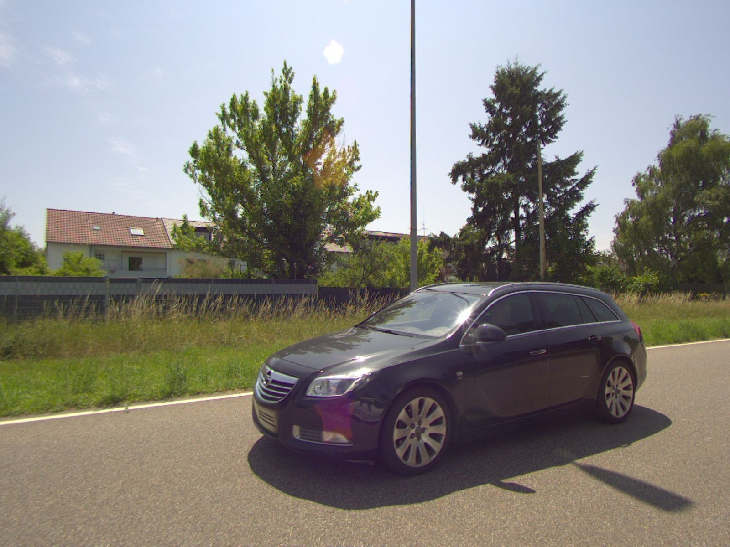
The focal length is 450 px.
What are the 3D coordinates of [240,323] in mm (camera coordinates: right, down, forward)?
(-3014, 1162, 10741)

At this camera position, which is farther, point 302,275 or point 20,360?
point 302,275

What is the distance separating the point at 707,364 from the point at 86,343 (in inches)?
461

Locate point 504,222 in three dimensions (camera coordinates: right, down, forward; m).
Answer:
(9.99, -3.53, 32.73)

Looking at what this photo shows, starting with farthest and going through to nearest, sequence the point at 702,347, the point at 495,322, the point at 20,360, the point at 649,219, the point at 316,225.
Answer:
the point at 649,219, the point at 316,225, the point at 702,347, the point at 20,360, the point at 495,322

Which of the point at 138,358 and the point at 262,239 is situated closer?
the point at 138,358

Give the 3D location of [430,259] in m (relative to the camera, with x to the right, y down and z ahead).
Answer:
(5.35, -1.09, 37.02)

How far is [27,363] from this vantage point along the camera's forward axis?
24.6 ft

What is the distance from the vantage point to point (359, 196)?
855 inches

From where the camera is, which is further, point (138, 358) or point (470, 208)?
point (470, 208)

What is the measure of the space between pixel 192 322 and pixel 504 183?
77.4ft

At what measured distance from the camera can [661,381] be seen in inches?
214

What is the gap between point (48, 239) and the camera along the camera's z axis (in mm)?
38038

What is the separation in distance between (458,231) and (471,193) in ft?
10.6

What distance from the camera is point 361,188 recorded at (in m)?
23.7

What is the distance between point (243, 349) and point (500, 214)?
79.2 ft

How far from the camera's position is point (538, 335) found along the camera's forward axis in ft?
14.6

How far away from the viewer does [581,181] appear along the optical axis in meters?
31.3

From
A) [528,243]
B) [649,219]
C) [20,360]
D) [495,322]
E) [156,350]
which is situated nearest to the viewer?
[495,322]

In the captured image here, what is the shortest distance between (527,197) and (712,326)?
1702cm

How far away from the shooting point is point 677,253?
118ft

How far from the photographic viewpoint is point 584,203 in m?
30.4

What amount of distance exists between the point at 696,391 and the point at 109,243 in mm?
44843
